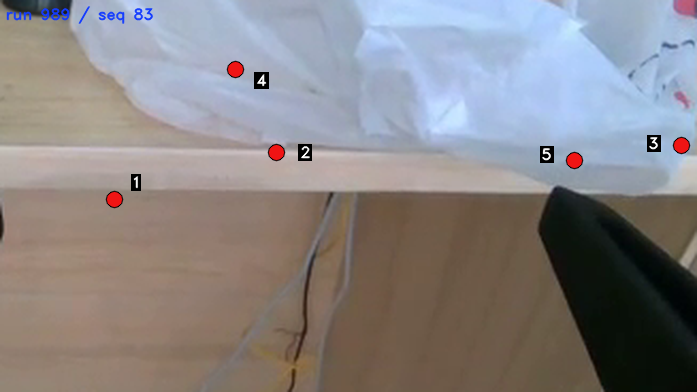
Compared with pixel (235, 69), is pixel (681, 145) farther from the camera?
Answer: No.
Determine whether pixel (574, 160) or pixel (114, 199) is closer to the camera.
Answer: I'd say pixel (574, 160).
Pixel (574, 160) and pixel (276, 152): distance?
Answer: Around 0.11m, point to point.
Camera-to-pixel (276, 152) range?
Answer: It's about 0.27m away.
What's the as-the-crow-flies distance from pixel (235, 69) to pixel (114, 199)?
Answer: That's roughly 0.59m.
